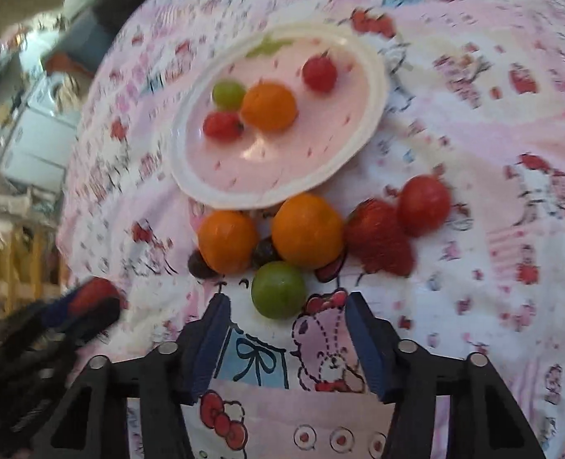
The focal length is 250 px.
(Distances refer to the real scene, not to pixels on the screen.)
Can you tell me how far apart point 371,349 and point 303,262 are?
0.07 meters

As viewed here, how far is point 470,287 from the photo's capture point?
106mm

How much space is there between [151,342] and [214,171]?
153mm

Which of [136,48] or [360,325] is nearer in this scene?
[360,325]

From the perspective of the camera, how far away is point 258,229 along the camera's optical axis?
0.17m

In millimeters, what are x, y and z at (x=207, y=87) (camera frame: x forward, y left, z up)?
(228, 78, 148)

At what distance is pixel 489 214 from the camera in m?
0.11

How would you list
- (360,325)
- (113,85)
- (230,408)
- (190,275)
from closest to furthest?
(360,325) < (230,408) < (190,275) < (113,85)

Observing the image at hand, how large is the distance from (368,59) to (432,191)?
0.391 ft

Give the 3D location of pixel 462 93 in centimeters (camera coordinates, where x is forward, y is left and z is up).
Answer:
(13.2, -13.1, 10.0)

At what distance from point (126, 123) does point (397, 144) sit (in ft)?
1.03

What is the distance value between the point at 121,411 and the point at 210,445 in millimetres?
124

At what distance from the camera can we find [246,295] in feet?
0.54

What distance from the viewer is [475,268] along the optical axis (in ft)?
0.35

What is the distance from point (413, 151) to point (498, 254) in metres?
0.08

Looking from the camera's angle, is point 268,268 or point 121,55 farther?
point 121,55

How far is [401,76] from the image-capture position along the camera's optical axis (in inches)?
6.06

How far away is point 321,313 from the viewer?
0.14 metres

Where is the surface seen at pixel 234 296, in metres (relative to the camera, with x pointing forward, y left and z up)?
(0.166, 0.032, -0.045)

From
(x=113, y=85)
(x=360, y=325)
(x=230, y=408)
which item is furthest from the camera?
(x=113, y=85)

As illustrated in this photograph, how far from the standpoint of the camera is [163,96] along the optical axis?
10.05 inches

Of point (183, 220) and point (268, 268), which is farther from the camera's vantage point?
point (183, 220)

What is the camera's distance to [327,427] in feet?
0.36
